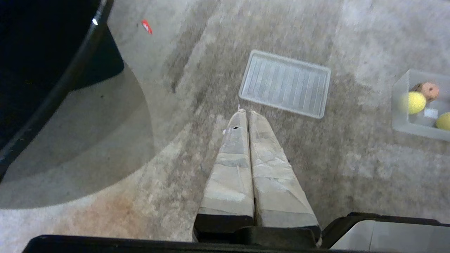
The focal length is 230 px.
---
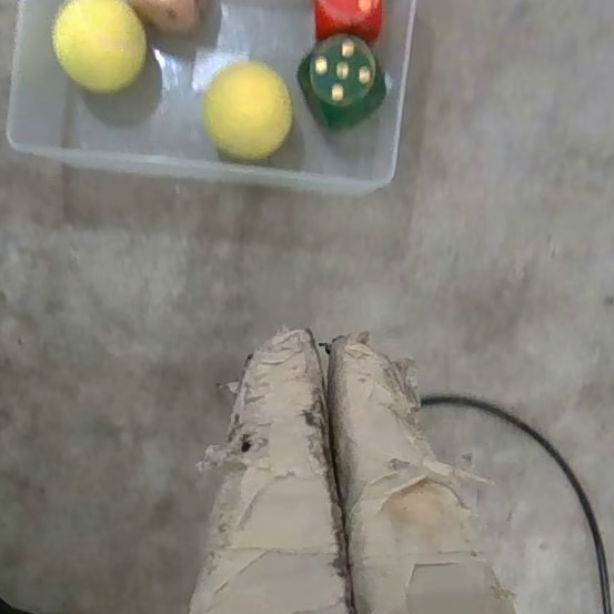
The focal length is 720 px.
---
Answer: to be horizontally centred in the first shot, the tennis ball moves left.
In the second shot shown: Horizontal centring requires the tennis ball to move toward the right.
